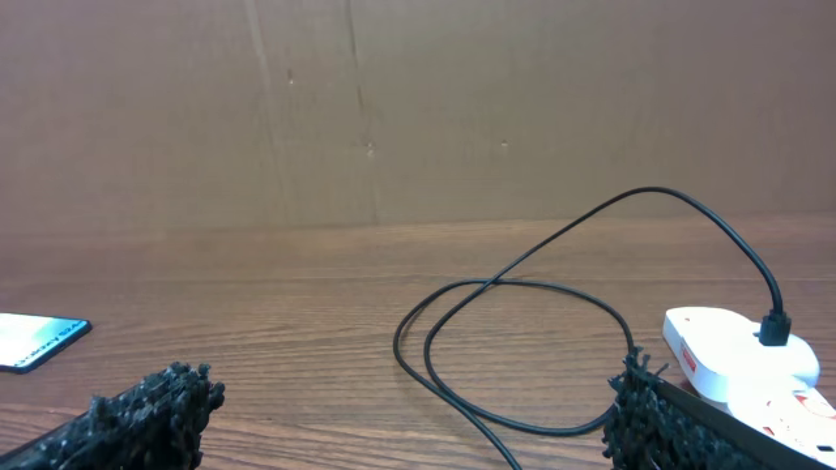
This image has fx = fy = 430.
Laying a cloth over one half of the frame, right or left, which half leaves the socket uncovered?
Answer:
left
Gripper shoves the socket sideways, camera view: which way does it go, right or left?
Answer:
right
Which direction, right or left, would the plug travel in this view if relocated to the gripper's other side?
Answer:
left
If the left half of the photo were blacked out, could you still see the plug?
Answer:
yes
